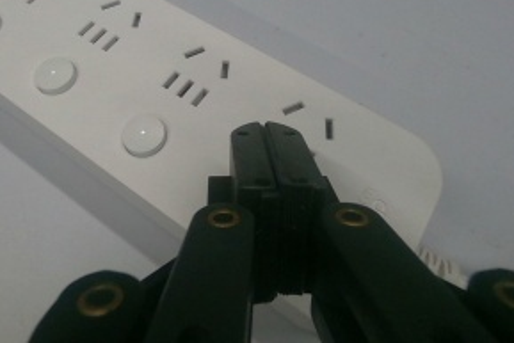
(1) The round button at [146, 132] is how far from the camera? I need it in inches. Tell me briefly.
Solution: The camera is 5.1 inches from the round button at [146, 132].
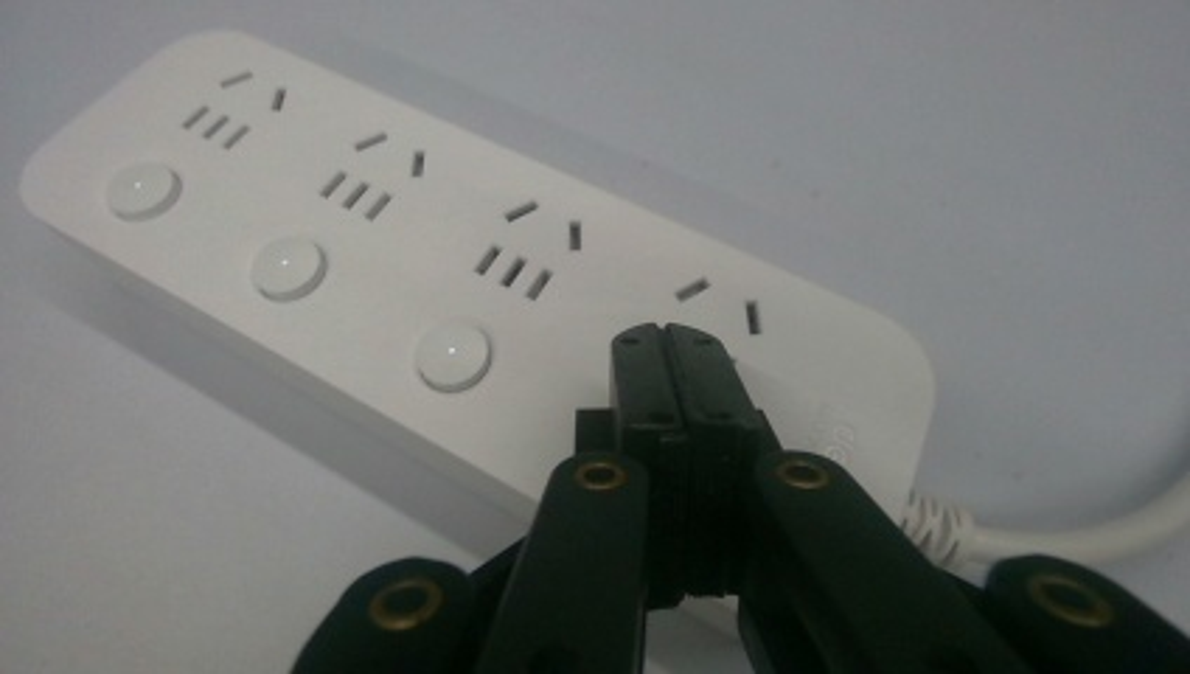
(2) The round button at [453, 358] is how far from the camera? I need it in inches. Tell me briefly.
Solution: The camera is 4.8 inches from the round button at [453, 358].
